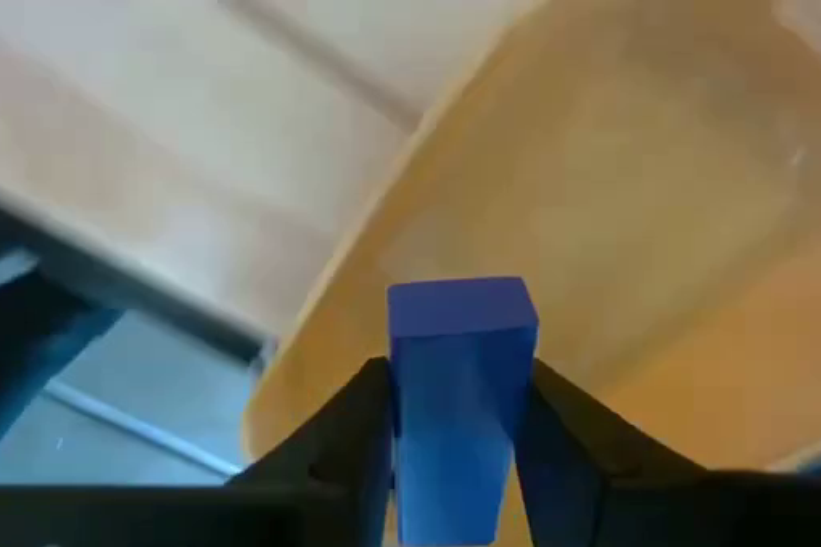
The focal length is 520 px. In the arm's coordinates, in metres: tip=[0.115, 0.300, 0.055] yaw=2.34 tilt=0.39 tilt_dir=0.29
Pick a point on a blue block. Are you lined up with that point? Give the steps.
Blue block: pixel (459, 386)
Spot straight below the gripper: (440, 381)
Error right in the image ~ 0.004 m
Error up in the image ~ 0.013 m
Image right, in the arm's axes = (cos(yaw), sin(yaw)) = (cos(2.34), sin(2.34)) = (-0.696, 0.718)
Image up, in the arm's axes = (-sin(yaw), cos(yaw)) = (-0.718, -0.696)
Move = error right * image right + error up * image up = 0.004 * (-0.696, 0.718) + 0.013 * (-0.718, -0.696) = (-0.012, -0.006) m
Goal = tip + move = (0.115, 0.300) + (-0.012, -0.006) = (0.103, 0.294) m
Length of the move = sqrt((-0.012)**2 + (-0.006)**2) = 0.013 m
Lined up (within 0.02 m)? 0.013 < 0.02, so yes
